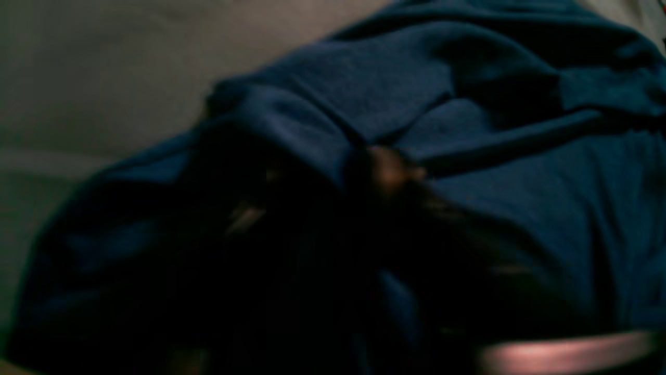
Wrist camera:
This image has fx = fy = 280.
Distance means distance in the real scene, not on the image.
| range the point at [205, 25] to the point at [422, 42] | 10.9 cm |
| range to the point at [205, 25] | 13.6 cm |
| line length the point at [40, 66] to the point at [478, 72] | 20.3 cm |
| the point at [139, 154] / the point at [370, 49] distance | 11.2 cm |
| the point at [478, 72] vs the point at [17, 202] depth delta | 5.6 cm |
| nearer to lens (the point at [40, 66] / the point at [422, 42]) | the point at [40, 66] |
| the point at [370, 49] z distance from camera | 13.7 cm |
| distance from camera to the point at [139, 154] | 11.2 cm |
